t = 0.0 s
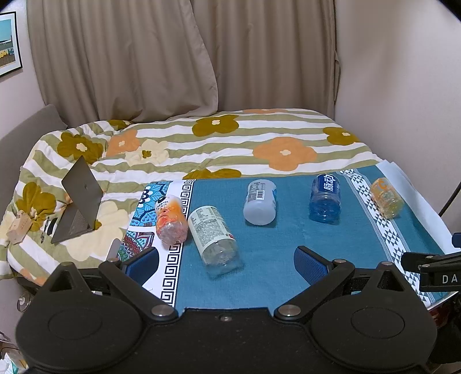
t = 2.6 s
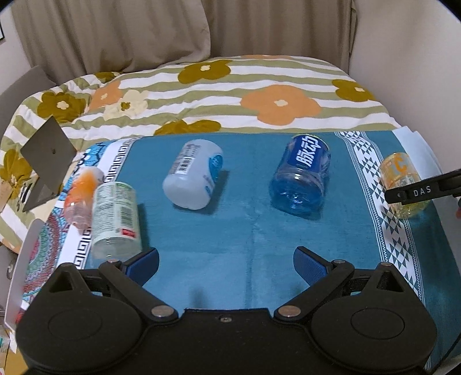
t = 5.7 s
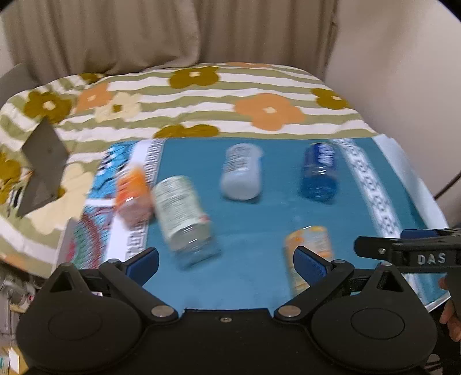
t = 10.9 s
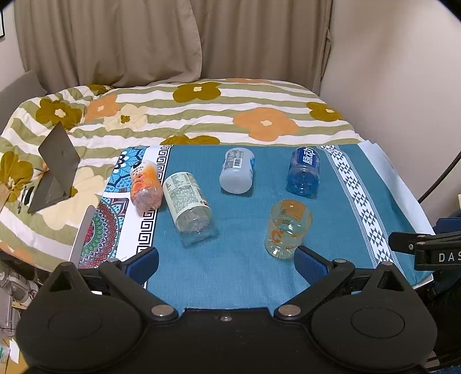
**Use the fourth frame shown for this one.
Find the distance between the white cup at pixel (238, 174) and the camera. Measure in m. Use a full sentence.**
From where the picture was taken, the white cup at pixel (238, 174) is about 0.368 metres away.

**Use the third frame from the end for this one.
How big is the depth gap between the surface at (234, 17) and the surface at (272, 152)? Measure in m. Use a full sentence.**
Depth-wise, the surface at (234, 17) exceeds the surface at (272, 152) by 0.603 metres.

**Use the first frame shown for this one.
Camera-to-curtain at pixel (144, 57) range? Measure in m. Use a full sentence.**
In camera coordinates, the curtain at pixel (144, 57) has a depth of 1.100 metres.

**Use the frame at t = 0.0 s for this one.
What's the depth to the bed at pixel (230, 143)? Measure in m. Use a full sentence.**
The distance from the camera to the bed at pixel (230, 143) is 1.011 metres.

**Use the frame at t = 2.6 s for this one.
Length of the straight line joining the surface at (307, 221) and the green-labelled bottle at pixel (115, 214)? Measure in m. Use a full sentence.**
A straight line from the surface at (307, 221) to the green-labelled bottle at pixel (115, 214) would be 0.223 metres long.

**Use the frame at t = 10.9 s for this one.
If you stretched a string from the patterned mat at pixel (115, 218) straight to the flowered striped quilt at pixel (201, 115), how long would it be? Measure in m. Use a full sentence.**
A straight line from the patterned mat at pixel (115, 218) to the flowered striped quilt at pixel (201, 115) would be 0.713 metres long.

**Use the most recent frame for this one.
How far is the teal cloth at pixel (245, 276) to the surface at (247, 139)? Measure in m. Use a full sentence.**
The real-world distance between the teal cloth at pixel (245, 276) and the surface at (247, 139) is approximately 0.629 metres.

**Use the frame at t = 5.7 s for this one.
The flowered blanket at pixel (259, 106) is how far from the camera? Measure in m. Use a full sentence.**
The flowered blanket at pixel (259, 106) has a depth from the camera of 0.821 metres.

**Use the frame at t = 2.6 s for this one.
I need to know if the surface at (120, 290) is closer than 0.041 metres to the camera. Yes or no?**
no

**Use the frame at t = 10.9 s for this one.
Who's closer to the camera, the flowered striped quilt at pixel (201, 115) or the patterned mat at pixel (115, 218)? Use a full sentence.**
In the comparison between the flowered striped quilt at pixel (201, 115) and the patterned mat at pixel (115, 218), the closer to the camera is the patterned mat.

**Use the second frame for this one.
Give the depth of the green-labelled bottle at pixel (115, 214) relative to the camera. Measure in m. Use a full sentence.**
Measured from the camera, the green-labelled bottle at pixel (115, 214) is 0.213 metres away.

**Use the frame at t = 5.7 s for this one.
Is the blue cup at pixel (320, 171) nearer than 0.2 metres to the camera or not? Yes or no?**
no

